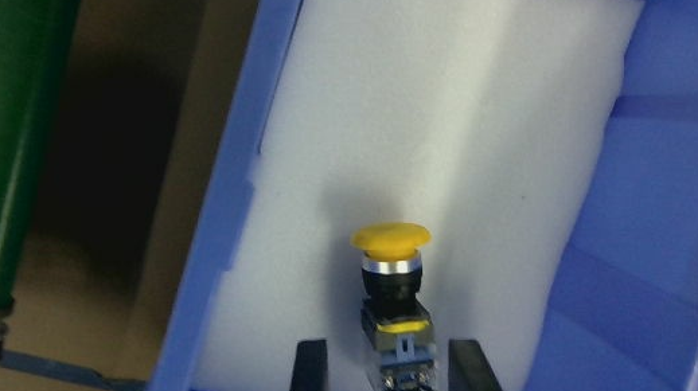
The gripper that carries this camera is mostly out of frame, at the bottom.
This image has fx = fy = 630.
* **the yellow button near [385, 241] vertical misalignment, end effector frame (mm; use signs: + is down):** -2
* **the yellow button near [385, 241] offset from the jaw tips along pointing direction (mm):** 133
